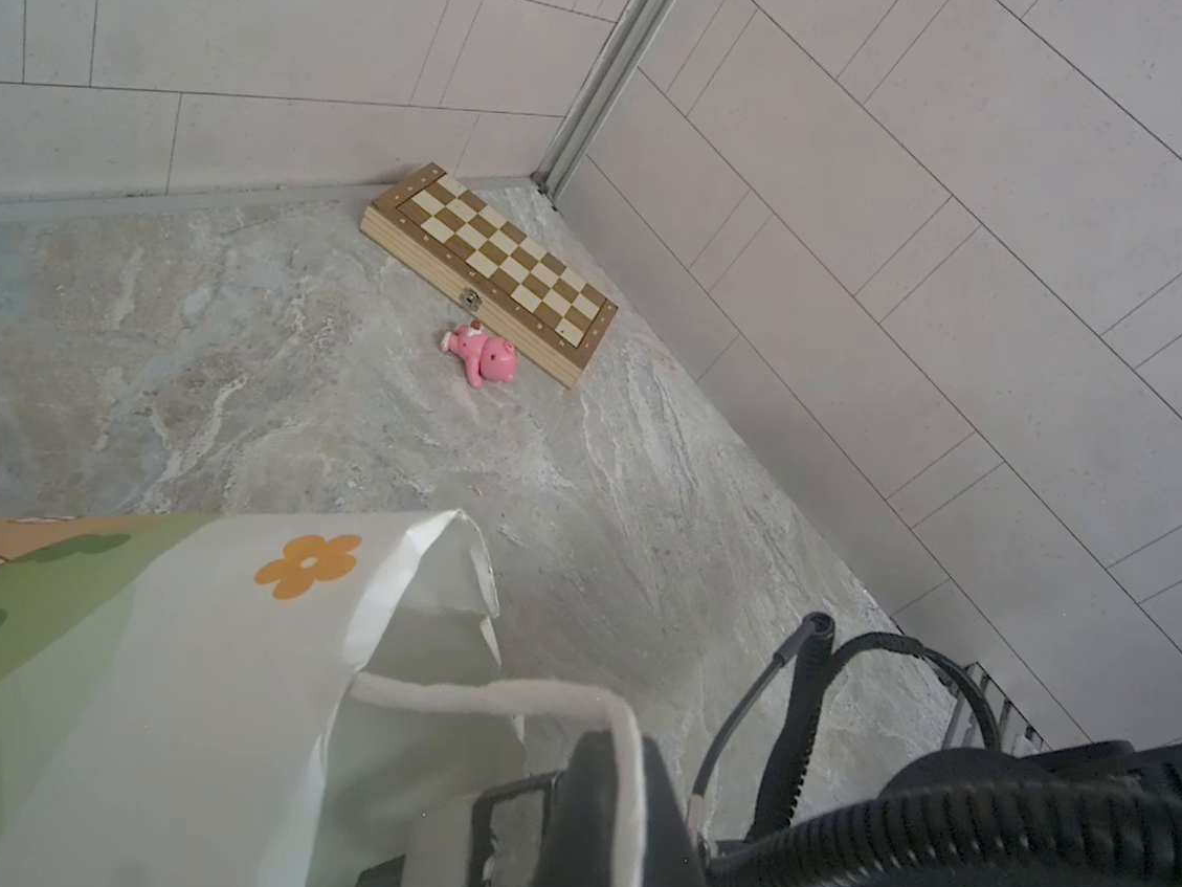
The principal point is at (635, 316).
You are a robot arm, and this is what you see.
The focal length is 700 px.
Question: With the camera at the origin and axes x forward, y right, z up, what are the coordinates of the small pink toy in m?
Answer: (0.604, -0.102, 0.006)

